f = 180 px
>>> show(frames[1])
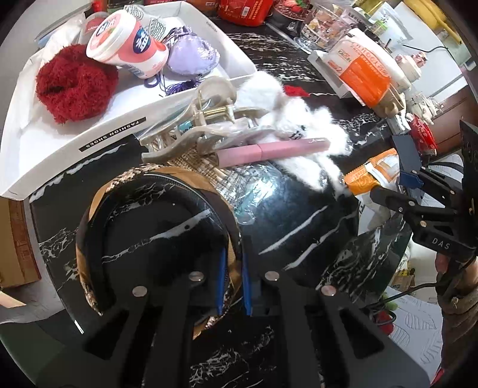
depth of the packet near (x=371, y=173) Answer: Roughly 15.1cm.
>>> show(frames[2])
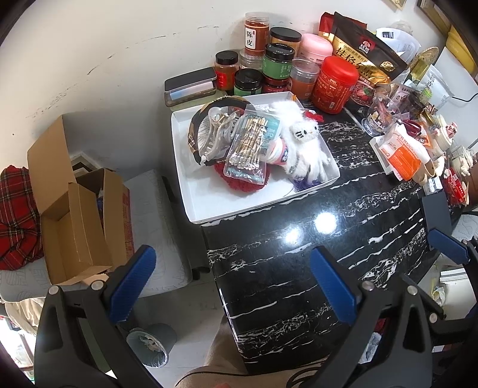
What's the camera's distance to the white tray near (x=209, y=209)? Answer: About 35.4cm from the camera.
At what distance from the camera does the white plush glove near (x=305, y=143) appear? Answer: 31.9cm, roughly.
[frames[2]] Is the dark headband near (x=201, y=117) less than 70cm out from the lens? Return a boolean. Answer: true
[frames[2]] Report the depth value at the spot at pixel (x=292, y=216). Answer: Roughly 35.0cm from the viewpoint.
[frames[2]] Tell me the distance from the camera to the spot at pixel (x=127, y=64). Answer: About 33.5cm from the camera.
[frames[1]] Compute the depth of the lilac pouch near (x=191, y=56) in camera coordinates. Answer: 15.9cm.
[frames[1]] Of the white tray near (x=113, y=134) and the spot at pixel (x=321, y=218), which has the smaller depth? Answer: the white tray near (x=113, y=134)
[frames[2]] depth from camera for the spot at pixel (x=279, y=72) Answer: 35.6cm.
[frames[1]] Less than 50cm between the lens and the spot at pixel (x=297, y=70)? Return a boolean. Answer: true
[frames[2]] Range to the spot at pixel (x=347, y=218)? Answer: Roughly 34.4cm.
